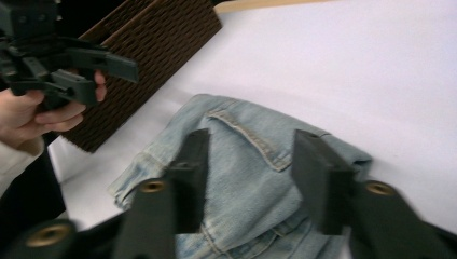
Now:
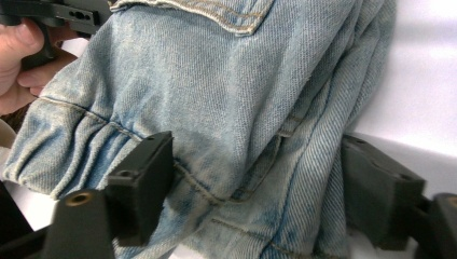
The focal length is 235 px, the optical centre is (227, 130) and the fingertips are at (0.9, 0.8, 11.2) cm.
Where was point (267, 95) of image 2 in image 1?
[274, 204]
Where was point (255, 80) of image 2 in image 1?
[270, 193]
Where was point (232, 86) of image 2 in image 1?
[256, 191]
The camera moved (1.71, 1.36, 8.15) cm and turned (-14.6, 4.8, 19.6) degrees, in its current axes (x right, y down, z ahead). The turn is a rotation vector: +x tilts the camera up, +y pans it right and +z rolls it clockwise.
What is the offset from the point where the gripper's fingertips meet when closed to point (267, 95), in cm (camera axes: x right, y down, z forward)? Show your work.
In image 1: (274, 204)
Lens distortion: small
Without the rotation = (274, 204) rotated by (14.6, -4.8, -19.6) degrees = (264, 127)
Shift in y = 127 - 95 = 32 px
Pixels from centre = 127 - 130 = -3 px
Depth = (focal length × move down - pixels from centre × move ahead) / shift = (235 × 1.36 - (-3) × 8.15) / 32 = (319.6 - (-24.45)) / 32 = 344.05 / 32 = 10.8 cm
Right of the camera = (x - centre x) × depth / focal length = (267 - 227) × 10.8 / 235 = 1.8 cm
Down from the camera = (y - centre y) × depth / focal length = (95 - 130) × 10.8 / 235 = -1.6 cm
From the fingertips = (right, down, depth) - fingertips = (1.8, -1.6, 10.8) - (0.9, 0.8, 11.2) = (0.9, -2.4, -0.4) cm
Between the fingers? no
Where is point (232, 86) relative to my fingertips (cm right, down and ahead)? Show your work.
In image 1: (256, 191)
Lens distortion: small
Without the rotation = (256, 191) rotated by (14.6, -4.8, -19.6) degrees = (244, 121)
Shift in y = 121 - 86 = 35 px
Pixels from centre = 121 - 130 = -9 px
Depth = (focal length × move down - pixels from centre × move ahead) / shift = (235 × 1.36 - (-9) × 8.15) / 35 = (319.6 - (-73.35)) / 35 = 392.95 / 35 = 11.2 cm
Right of the camera = (x - centre x) × depth / focal length = (232 - 227) × 11.2 / 235 = 0.2 cm
Down from the camera = (y - centre y) × depth / focal length = (86 - 130) × 11.2 / 235 = -2.1 cm
From the fingertips = (right, down, depth) - fingertips = (0.2, -2.1, 11.2) - (0.9, 0.8, 11.2) = (-0.7, -2.9, 0.0) cm
Between the fingers? no
